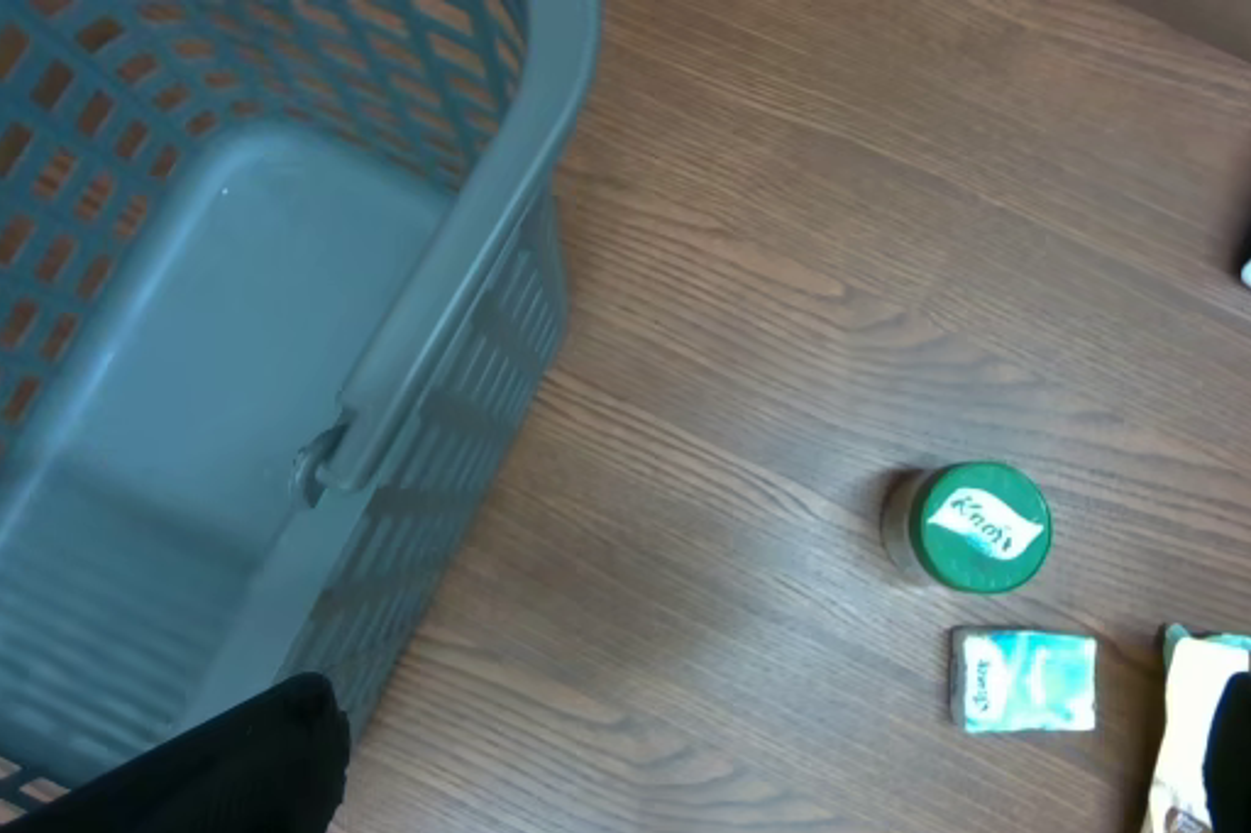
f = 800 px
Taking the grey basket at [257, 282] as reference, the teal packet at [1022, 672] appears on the right side in the photo.
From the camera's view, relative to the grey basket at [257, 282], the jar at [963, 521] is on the right.
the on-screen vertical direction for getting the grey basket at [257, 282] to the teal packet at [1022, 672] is down
